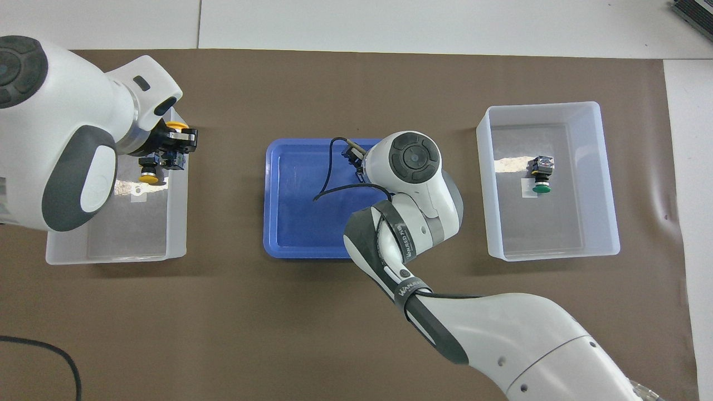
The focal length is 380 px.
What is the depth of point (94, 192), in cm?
38.9
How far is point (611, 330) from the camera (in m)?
0.85
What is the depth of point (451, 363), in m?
0.83
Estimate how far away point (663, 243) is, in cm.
87.1
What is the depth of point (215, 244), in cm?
86.1
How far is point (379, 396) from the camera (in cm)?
82.4
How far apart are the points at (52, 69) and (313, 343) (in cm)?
68.5
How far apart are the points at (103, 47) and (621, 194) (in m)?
1.28
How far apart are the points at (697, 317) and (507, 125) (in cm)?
60.0
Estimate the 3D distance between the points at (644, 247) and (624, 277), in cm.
8.8
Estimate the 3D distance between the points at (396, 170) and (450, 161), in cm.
42.3
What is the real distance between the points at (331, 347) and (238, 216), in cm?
35.9
